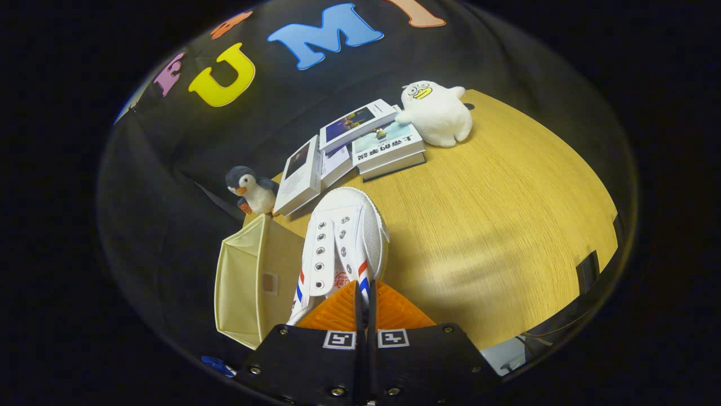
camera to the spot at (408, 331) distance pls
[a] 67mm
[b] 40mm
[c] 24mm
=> a
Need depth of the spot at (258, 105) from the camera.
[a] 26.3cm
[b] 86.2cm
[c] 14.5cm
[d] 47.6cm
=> d
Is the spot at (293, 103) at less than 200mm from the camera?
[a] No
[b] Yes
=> a
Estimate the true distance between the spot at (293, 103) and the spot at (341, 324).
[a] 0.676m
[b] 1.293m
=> a
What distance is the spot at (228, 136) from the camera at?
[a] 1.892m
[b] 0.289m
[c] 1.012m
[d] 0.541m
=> d
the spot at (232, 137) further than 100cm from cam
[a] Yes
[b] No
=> b
